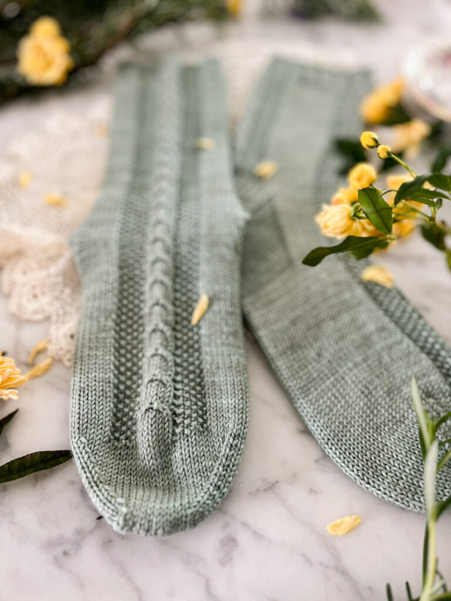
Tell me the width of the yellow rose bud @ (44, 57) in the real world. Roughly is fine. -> 4 cm.
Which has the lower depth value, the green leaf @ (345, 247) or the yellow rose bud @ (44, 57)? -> The green leaf.
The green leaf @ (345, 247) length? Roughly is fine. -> 4 cm.
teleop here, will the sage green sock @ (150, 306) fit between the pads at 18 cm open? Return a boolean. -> True
